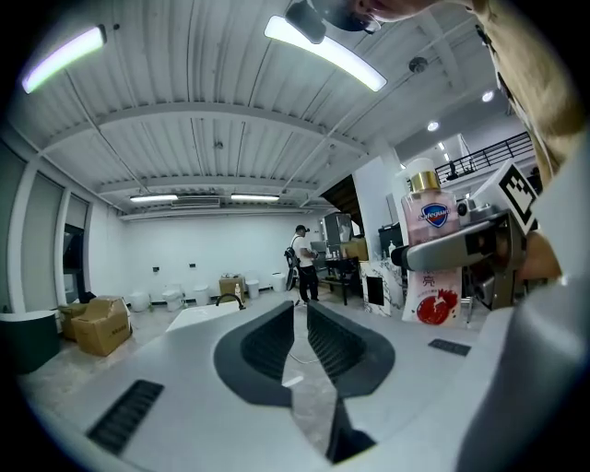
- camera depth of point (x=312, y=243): 509.2 centimetres
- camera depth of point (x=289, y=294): 349.2 centimetres
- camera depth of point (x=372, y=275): 181.3 centimetres
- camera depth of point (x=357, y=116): 156.0 centimetres
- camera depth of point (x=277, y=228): 456.9 centimetres
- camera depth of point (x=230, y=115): 117.4 centimetres
